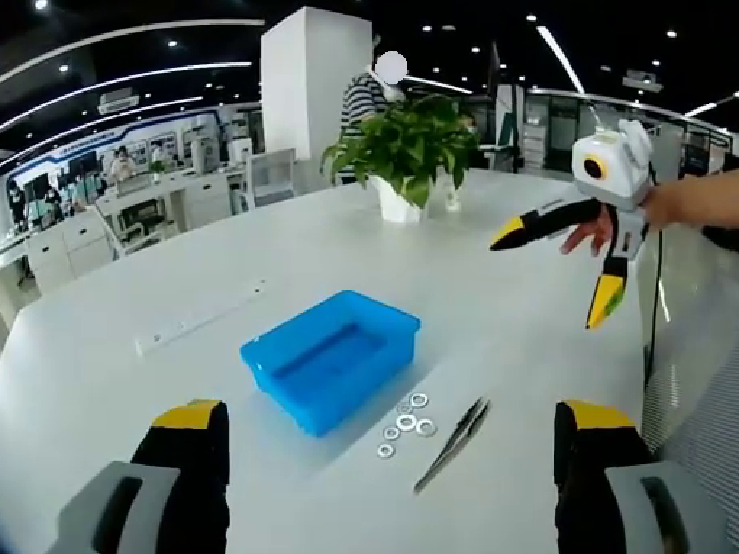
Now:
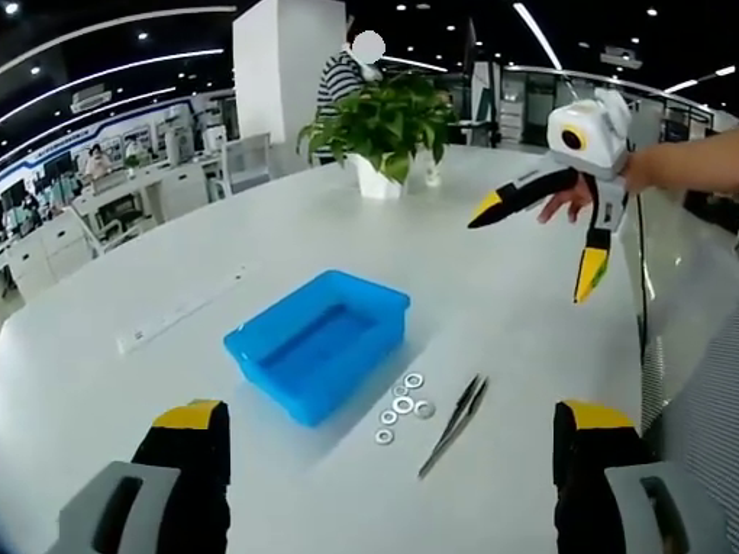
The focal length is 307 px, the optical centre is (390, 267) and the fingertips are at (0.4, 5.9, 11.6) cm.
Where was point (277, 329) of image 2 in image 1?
[292, 343]
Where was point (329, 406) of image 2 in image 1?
[337, 419]
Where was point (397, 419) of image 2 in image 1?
[400, 435]
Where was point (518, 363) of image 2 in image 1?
[522, 387]
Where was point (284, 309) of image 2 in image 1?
[300, 324]
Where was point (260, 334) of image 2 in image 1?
[275, 346]
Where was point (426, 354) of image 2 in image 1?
[433, 376]
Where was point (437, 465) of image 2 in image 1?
[434, 479]
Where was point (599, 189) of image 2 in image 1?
[619, 219]
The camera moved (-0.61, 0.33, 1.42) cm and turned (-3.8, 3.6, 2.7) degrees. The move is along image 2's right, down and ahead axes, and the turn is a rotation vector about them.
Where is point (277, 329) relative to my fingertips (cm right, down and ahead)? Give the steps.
In image 1: (292, 343)
Lens distortion: small
Corrected for the turn = (292, 343) rotated by (3.8, -3.6, -2.7) degrees = (275, 328)
Parallax in x = 275 − 277 = -2 px, too small to triangulate
Depth by eye ≈ 32.1 cm
Right of the camera ≈ -12.6 cm
Down from the camera ≈ 6.9 cm
Offset = (right, down, depth) − fingertips = (-12.6, 6.9, 32.1) − (0.4, 5.9, 11.6) = (-13.0, 1.0, 20.5) cm
Would the fingertips close on that exact spot? no
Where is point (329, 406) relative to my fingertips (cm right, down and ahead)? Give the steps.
In image 1: (337, 419)
Lens distortion: too large to triangulate
Depth by eye ≈ 24.8 cm
Right of the camera ≈ -5.4 cm
Down from the camera ≈ 12.3 cm
Offset = (right, down, depth) − fingertips = (-5.4, 12.3, 24.8) − (0.4, 5.9, 11.6) = (-5.8, 6.4, 13.2) cm
Would the fingertips close on that exact spot? no
